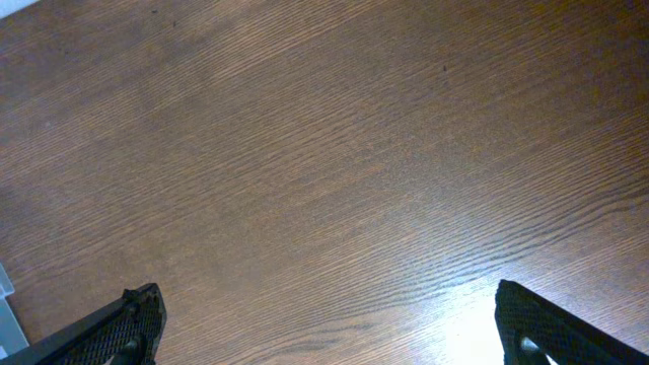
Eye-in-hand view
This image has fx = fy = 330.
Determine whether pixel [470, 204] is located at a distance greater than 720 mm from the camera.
no
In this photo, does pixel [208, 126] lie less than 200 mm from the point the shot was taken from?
no
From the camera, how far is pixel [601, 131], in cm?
30.4 cm
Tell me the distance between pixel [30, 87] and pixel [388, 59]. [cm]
35.2 cm
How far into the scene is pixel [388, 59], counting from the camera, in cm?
31.1 cm
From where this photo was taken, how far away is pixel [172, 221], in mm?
317 mm
